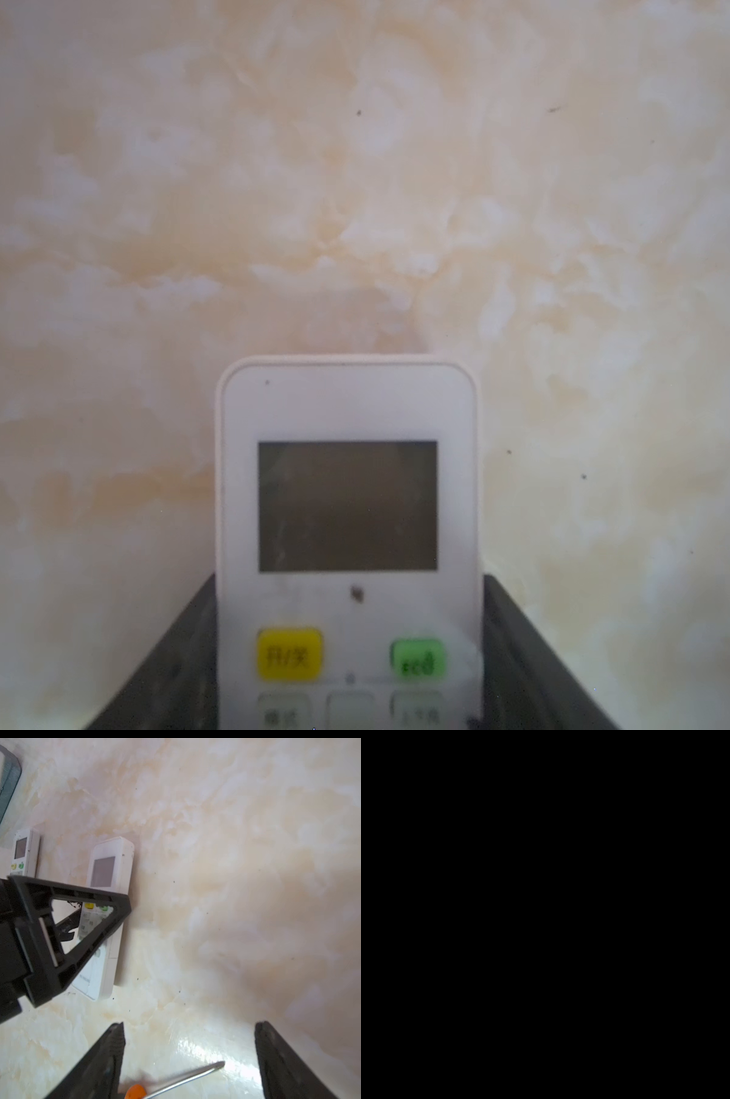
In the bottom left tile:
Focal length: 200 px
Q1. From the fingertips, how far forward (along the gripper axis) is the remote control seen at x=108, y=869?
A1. Looks like 4.5 inches.

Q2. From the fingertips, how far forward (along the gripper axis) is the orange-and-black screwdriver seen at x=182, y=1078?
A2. Looks like 0.7 inches.

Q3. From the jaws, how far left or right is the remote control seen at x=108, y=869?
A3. 2.6 inches to the left, more or less.

